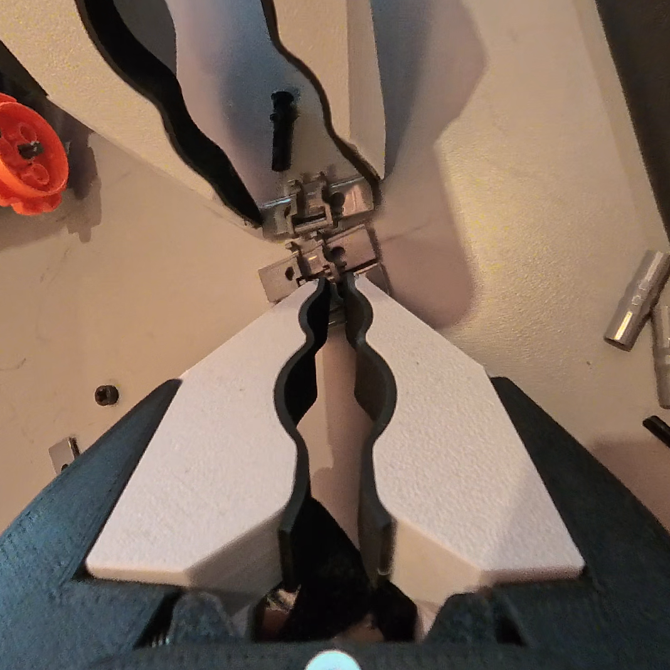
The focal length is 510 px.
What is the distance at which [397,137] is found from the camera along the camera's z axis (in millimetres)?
154

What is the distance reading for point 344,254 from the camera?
0.15 m

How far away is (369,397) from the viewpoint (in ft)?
0.35

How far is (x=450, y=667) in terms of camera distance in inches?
1.98

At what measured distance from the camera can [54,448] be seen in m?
0.19

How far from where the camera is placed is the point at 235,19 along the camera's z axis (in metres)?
0.17

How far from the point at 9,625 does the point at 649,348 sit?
14.0cm

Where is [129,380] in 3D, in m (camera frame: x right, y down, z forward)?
(-0.074, 0.017, 0.184)

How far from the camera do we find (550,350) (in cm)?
13.6

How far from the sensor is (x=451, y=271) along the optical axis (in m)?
0.15

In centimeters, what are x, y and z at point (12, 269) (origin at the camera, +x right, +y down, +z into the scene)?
(-13.1, -2.7, 20.7)

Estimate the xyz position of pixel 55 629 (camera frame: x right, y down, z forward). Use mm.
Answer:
(-32, 33, 58)

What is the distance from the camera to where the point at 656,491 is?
0.12 m
